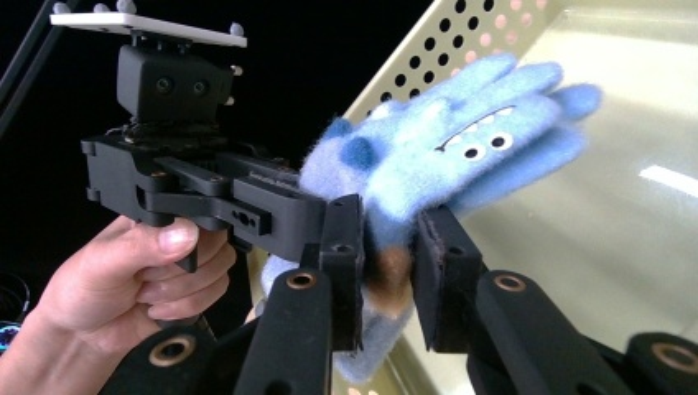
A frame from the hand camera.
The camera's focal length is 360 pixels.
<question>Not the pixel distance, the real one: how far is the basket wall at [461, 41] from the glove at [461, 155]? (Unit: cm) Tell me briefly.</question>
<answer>Looks like 19.2 centimeters.</answer>
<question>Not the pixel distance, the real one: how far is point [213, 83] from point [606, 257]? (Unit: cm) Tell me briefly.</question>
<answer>Looks like 22.0 centimeters.</answer>
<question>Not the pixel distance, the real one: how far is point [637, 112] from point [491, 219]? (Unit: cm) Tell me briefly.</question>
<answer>Looks like 9.4 centimeters.</answer>
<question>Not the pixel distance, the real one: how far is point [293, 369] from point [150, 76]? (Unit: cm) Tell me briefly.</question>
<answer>Looks like 17.0 centimeters.</answer>
